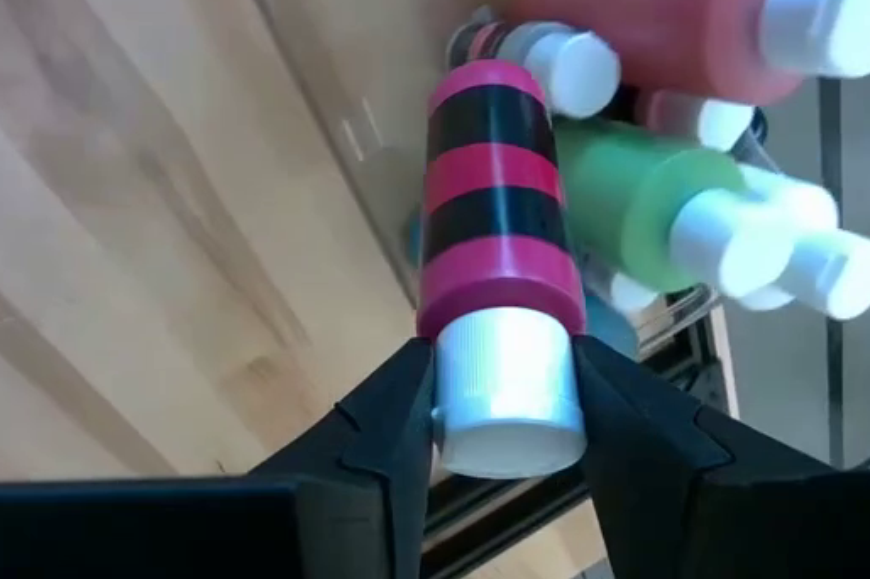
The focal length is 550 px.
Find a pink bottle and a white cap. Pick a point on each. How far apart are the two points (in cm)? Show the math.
Pink bottle: pixel (725, 36), depth ≈ 15.4 cm
White cap: pixel (506, 417), depth ≈ 8.7 cm
Gap in the image plane ≈ 11.2 cm
Depth gap = 15.4 − 8.7 = 6.7 cm
Straight-line distance = √(gap in the image plane² + depth gap²) = √(11.2² + 6.7²) = 13.1 cm
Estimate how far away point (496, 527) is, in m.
0.384
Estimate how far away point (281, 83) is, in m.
0.245
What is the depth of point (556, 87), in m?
0.183
